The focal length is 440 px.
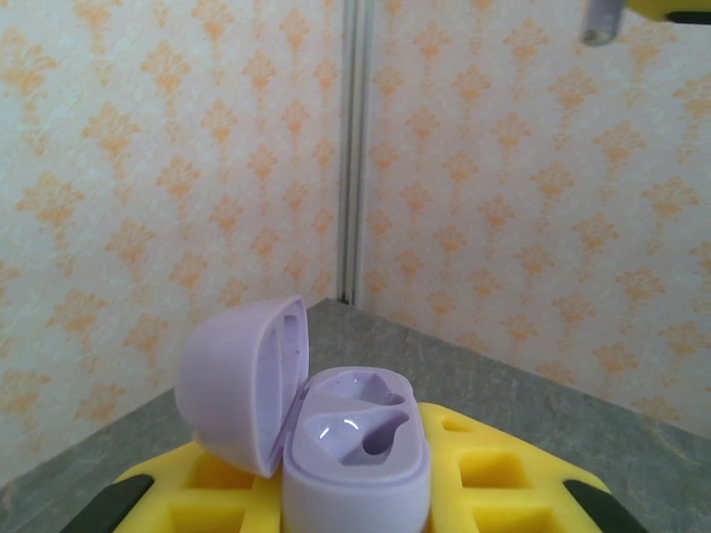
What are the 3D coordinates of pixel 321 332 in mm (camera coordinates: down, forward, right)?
(112, 753, -49)

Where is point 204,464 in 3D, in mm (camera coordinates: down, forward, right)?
(33, 73, -24)

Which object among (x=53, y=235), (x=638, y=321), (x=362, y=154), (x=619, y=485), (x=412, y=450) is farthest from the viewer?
(x=362, y=154)

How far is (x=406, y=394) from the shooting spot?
8.1 centimetres

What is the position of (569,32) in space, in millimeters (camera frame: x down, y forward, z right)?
(-304, 560, 284)

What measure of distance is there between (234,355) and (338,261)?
80.8 cm

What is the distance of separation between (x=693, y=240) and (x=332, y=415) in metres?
0.653

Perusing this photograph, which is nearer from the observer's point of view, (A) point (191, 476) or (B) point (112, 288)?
(A) point (191, 476)

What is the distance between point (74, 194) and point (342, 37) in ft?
1.589

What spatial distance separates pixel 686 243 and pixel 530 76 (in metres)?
0.301

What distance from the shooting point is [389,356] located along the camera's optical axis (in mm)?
694

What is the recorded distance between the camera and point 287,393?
0.080 meters

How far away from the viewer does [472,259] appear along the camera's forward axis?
734 mm

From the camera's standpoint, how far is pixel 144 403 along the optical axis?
22.62 inches

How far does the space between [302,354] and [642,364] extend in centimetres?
70.1

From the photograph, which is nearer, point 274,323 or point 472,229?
point 274,323

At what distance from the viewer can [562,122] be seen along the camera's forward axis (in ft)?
1.955

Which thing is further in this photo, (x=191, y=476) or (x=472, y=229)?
(x=472, y=229)

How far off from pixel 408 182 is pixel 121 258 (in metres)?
0.467

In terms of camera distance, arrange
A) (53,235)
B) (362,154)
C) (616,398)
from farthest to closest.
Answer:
1. (362,154)
2. (616,398)
3. (53,235)

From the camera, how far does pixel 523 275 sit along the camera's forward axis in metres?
0.692

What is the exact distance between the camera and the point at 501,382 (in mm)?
645

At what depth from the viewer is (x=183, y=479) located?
2.65 inches
